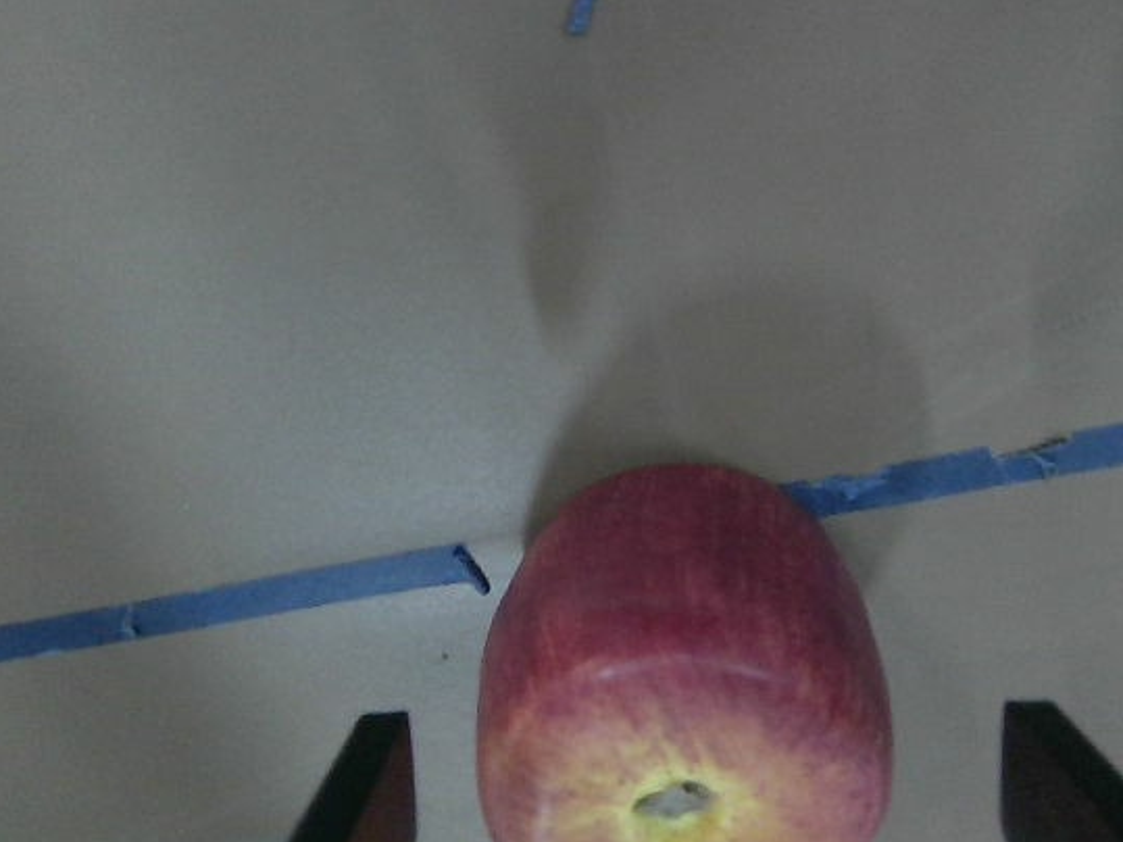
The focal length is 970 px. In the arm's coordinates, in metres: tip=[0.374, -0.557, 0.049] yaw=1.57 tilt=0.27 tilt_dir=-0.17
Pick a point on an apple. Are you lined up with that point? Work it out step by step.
Apple: pixel (678, 680)
Spot straight below the gripper: (700, 728)
Offset right in the image ≈ -0.003 m
Offset up in the image ≈ 0.016 m
Image right, in the arm's axes = (cos(yaw), sin(yaw)) = (cos(1.57), sin(1.57)) = (0.001, 1.000)
Image up, in the arm's axes = (-sin(yaw), cos(yaw)) = (-1.000, 0.001)
Move = offset right × image right + offset up × image up = -0.003 × (0.001, 1.000) + 0.016 × (-1.000, 0.001) = (-0.016, -0.003) m
New position = tip + move = (0.374, -0.557) + (-0.016, -0.003) = (0.358, -0.560) m
Length of the move = √((-0.016)² + (-0.003)²) = 0.016 m
Lined up (within 0.02 m)? 0.016 < 0.02, so yes
